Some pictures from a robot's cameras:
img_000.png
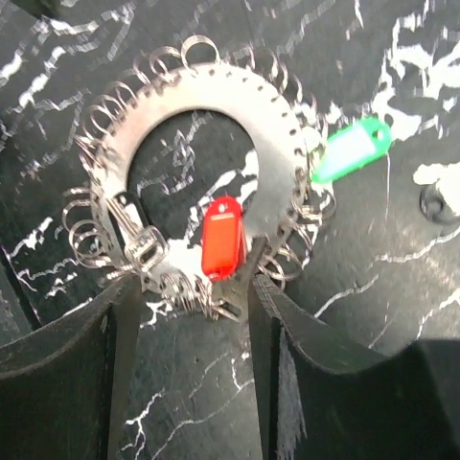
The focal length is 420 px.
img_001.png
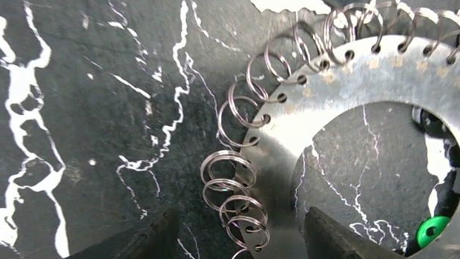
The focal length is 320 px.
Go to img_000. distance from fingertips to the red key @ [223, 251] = 73 millimetres.
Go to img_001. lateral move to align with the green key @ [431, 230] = 103 millimetres to the right.
